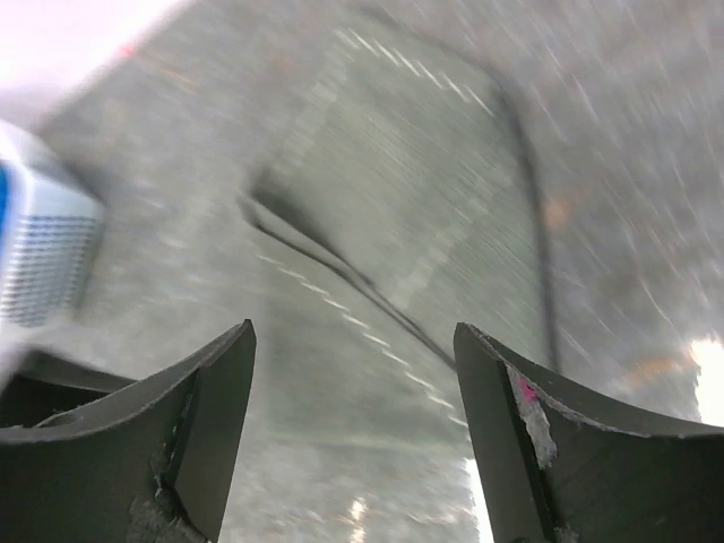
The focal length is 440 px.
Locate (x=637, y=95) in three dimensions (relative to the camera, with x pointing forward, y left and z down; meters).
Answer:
(0.242, -0.154, -0.098)

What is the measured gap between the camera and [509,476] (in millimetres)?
99

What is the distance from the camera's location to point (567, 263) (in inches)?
10.23

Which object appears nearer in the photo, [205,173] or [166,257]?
[205,173]

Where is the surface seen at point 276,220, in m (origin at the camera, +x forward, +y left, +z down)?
(0.396, 0.074, -0.047)

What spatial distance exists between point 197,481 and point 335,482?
0.28 meters

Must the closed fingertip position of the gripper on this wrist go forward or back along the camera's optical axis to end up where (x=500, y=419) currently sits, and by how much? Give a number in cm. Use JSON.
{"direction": "back", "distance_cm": 4.5}

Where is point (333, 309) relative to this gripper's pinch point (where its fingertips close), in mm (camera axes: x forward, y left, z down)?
(206, 19, 9)

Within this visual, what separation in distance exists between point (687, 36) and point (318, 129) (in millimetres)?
249

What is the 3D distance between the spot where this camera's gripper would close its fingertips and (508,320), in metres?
0.15

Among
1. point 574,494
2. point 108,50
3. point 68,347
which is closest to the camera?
point 574,494

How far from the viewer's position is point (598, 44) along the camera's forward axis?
0.831 ft

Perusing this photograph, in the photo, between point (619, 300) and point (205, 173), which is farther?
point (205, 173)

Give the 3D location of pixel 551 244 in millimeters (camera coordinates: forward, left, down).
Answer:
(265, -115, -17)

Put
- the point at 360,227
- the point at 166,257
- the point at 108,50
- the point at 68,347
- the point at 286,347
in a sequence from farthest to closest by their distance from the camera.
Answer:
the point at 68,347 → the point at 108,50 → the point at 166,257 → the point at 286,347 → the point at 360,227

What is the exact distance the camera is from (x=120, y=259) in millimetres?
554

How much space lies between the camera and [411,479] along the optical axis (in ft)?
1.03

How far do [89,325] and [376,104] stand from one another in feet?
1.65

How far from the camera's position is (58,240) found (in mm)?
535

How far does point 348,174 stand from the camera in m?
0.35

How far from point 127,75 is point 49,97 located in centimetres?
20.2

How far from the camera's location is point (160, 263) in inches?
19.76

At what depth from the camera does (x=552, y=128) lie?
26.7cm

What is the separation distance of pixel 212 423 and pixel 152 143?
502 millimetres

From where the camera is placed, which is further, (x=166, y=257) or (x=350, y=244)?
(x=166, y=257)

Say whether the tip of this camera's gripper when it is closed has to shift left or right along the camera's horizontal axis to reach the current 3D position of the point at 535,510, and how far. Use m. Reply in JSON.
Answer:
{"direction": "right", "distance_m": 0.035}

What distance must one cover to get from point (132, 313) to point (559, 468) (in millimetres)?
553
